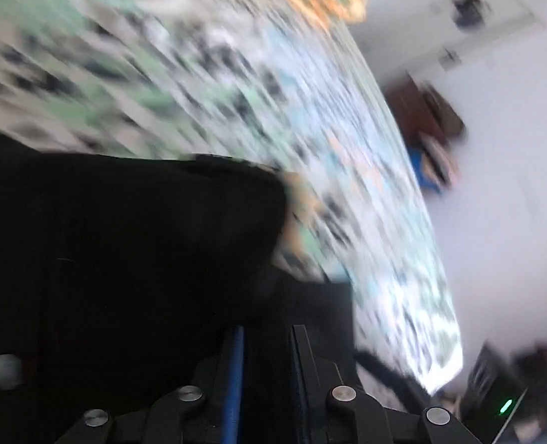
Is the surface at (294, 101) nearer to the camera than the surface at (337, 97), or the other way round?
The surface at (294, 101)
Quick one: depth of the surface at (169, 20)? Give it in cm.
34.7 centimetres
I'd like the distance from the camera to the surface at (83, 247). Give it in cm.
12.2 centimetres
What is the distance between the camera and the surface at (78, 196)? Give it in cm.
12.6 centimetres
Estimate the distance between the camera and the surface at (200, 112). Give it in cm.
32.8 centimetres
